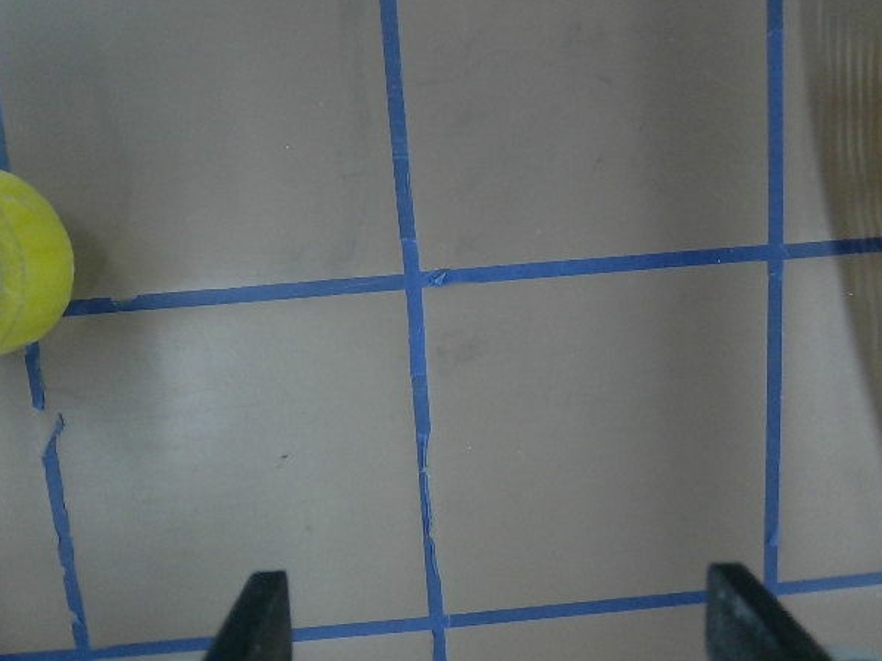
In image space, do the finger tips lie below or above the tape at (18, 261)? below
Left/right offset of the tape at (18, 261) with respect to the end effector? left by 24.4 centimetres
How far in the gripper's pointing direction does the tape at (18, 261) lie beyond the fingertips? approximately 21.9 centimetres
